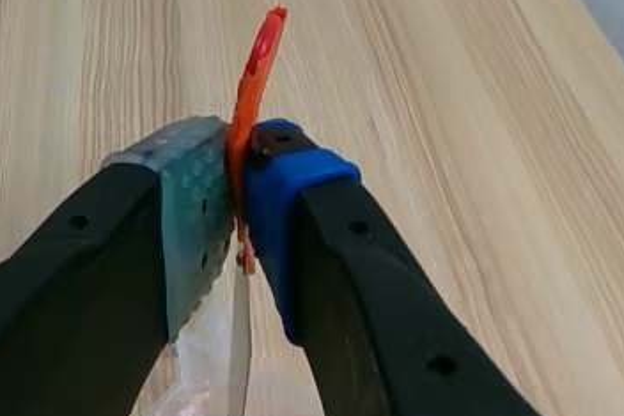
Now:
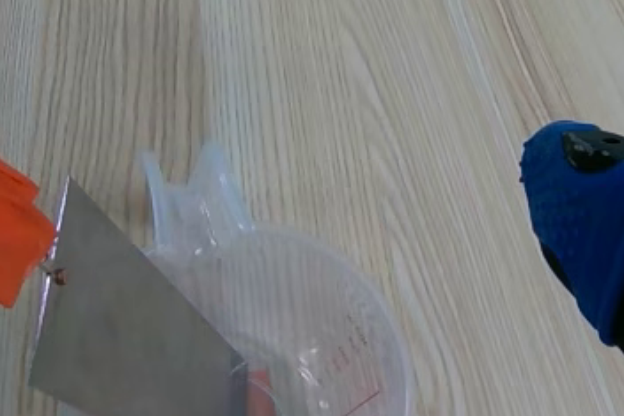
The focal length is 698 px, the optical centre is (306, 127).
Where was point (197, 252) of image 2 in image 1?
[207, 383]
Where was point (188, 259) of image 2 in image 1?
[201, 391]
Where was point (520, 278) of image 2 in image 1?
hidden
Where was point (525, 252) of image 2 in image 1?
hidden
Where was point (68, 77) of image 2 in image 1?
hidden
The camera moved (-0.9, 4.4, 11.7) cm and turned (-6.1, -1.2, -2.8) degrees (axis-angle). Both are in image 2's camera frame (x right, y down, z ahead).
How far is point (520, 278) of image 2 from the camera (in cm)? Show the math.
In image 1: hidden, so can't triangulate
Depth by eye ~ 30.4 cm
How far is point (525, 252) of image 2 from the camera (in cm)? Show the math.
In image 1: hidden, so can't triangulate
Depth by eye ~ 31.2 cm
